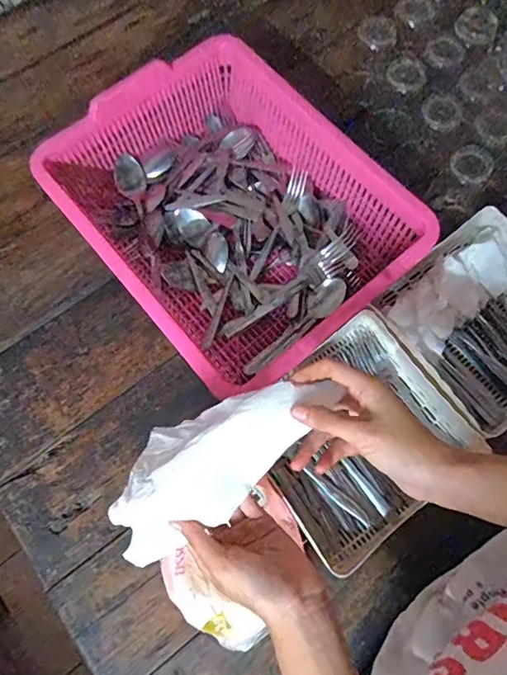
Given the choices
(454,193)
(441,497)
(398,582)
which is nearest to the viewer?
(441,497)

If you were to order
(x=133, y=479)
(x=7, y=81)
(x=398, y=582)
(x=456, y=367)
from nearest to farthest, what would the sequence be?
(x=133, y=479), (x=398, y=582), (x=456, y=367), (x=7, y=81)

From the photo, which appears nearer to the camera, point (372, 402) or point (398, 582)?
point (372, 402)

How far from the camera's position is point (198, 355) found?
0.50 m

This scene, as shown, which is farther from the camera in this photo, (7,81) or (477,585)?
(7,81)

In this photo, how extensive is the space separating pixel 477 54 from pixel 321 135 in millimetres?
275

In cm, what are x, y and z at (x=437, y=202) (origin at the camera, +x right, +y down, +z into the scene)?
(26.2, -19.2, 69.9)

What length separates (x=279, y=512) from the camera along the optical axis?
0.51 metres

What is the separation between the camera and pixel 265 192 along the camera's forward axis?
25.75 inches

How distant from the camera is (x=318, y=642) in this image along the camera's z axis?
12.75 inches

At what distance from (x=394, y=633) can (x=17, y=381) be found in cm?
50.7

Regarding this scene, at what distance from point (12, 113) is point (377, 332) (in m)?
0.66

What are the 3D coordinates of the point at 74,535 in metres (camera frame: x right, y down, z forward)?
(-0.207, 0.229, 0.567)

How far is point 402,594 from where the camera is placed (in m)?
0.52

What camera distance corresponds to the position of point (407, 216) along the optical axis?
0.56 meters

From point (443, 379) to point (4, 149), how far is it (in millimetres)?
716

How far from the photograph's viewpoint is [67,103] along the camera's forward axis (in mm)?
782

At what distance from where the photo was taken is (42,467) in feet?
1.94

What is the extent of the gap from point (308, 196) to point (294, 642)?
48.8 cm

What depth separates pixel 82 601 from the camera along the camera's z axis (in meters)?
0.53

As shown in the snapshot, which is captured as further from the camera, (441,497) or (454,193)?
(454,193)

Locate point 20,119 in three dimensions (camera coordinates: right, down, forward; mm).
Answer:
(-367, -344, 772)

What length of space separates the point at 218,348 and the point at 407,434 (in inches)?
12.49
